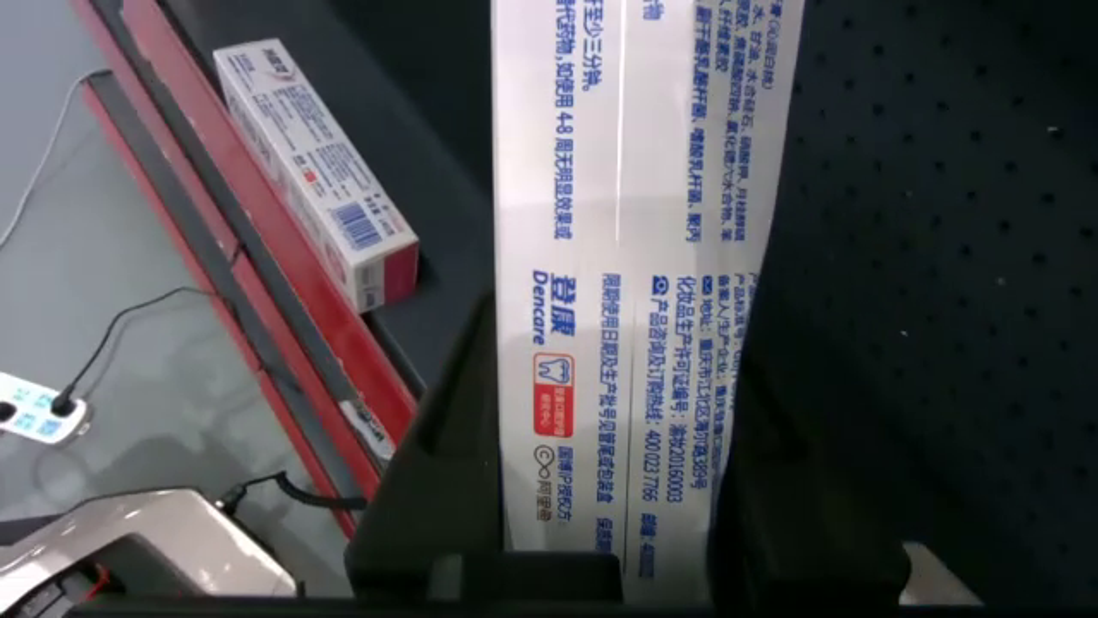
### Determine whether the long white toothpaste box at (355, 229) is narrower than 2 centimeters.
No.

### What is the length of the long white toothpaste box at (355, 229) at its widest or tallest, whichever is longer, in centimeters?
Probably 19.9 centimeters.

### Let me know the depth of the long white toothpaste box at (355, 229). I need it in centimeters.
33.8 centimeters from the camera.

